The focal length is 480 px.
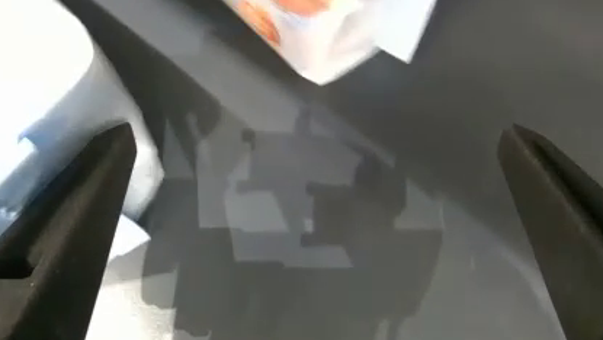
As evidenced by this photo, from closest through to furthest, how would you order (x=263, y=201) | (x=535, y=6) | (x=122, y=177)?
(x=122, y=177) < (x=263, y=201) < (x=535, y=6)

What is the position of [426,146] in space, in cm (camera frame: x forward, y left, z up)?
(20.5, -5.3, 1.0)

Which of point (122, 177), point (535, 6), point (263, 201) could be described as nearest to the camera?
point (122, 177)

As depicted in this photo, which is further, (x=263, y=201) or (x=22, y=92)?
(x=263, y=201)

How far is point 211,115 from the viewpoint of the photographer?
0.189 metres

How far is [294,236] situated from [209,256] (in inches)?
1.29

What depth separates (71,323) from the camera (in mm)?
88

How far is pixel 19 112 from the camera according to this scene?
0.083 metres

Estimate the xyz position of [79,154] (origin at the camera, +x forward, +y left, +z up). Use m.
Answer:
(0.098, 0.048, 0.003)

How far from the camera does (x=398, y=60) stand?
214mm

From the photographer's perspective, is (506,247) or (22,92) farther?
(506,247)

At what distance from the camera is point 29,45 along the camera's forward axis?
0.088 metres

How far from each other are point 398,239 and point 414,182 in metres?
0.025

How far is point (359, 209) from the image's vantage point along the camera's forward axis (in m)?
0.191

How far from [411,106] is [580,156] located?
81 mm

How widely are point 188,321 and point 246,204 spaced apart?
0.047 metres

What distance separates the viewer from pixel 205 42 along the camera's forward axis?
197mm

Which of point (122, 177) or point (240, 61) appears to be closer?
point (122, 177)

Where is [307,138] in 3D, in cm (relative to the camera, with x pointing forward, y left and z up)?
(19.5, -0.2, 1.3)

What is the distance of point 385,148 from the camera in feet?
0.658

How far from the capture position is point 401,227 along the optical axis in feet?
0.631

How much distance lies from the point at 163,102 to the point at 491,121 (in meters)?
0.143
